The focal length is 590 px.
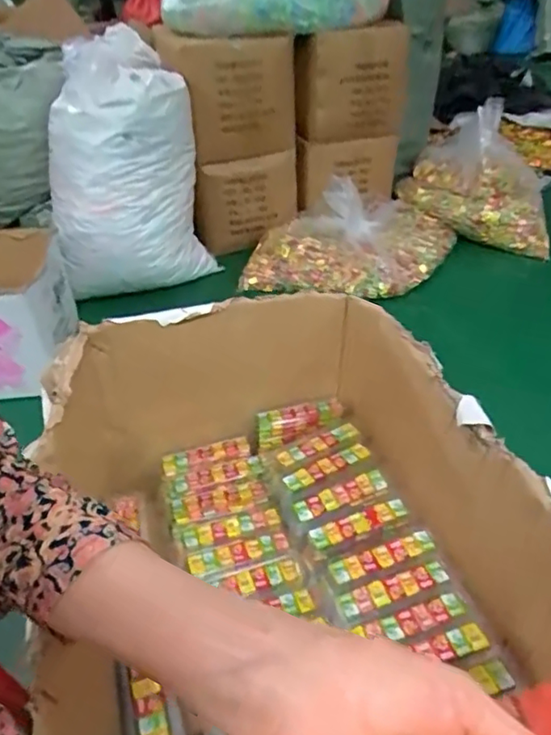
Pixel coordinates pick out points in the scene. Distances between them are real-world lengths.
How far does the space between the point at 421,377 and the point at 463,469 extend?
0.12m

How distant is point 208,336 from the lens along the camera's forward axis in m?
0.89

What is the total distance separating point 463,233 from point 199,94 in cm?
112.0

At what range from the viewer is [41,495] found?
0.33 metres

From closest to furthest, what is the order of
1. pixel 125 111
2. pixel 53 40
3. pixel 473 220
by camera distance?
1. pixel 125 111
2. pixel 53 40
3. pixel 473 220

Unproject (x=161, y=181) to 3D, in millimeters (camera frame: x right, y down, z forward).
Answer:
(-343, -562, 1773)

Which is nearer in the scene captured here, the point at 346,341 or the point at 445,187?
the point at 346,341

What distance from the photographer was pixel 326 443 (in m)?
0.77

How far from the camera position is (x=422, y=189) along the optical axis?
2.23 m

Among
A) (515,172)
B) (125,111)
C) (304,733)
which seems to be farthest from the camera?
(515,172)

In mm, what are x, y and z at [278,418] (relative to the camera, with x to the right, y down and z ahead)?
(4, 71, 817)

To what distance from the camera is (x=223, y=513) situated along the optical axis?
742 millimetres

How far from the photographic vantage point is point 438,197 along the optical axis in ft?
7.60

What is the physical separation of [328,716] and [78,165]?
1590 mm

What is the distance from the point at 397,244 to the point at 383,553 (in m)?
1.54

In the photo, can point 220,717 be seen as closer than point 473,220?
Yes

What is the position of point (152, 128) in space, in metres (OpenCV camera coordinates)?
(-0.336, -0.652, 1.604)

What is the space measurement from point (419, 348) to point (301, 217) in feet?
4.87

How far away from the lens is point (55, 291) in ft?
5.33

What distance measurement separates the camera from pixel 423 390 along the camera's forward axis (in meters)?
0.66

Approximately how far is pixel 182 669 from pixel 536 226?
2448 mm

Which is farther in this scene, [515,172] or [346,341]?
[515,172]

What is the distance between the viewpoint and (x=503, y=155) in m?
2.36
